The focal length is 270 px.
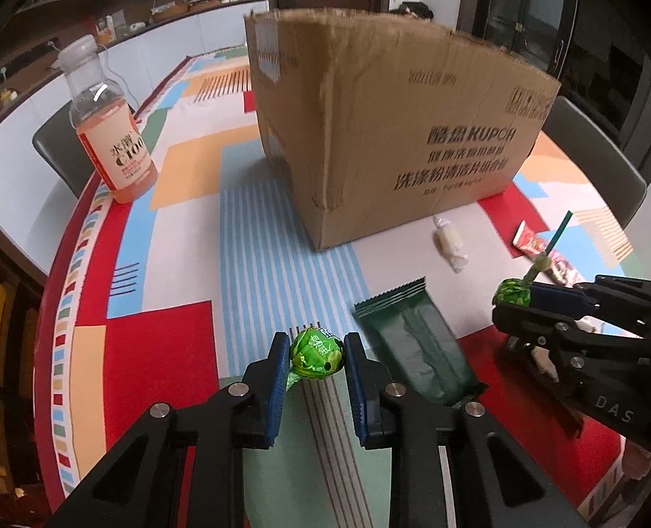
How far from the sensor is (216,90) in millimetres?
402

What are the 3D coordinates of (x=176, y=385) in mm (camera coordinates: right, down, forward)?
(-95, 78, 137)

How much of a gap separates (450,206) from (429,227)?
3.4 centimetres

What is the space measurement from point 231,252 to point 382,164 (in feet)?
0.415

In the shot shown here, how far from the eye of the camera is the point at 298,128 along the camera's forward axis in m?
0.131

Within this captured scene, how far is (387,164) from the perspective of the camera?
0.463 ft

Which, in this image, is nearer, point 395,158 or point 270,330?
point 395,158

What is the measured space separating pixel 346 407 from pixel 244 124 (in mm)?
341

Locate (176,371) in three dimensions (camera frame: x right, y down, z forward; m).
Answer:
(-0.097, 0.070, 0.143)

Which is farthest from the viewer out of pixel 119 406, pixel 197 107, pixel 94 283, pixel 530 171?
pixel 197 107

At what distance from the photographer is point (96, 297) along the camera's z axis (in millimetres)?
166

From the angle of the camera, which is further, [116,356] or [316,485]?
[116,356]

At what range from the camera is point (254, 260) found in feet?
0.625

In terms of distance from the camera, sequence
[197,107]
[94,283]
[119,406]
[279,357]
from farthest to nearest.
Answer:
[197,107], [94,283], [119,406], [279,357]

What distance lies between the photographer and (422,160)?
0.149 metres

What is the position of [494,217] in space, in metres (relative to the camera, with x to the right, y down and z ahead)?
(0.171, -0.049, 0.225)

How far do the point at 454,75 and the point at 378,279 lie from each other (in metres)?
0.141

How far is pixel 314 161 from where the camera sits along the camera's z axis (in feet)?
0.418

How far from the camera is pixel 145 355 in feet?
0.478

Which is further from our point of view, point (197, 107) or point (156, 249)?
point (197, 107)

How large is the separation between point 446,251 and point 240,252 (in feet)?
0.524

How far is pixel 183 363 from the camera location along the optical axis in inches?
5.76

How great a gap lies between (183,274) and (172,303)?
0.025 meters
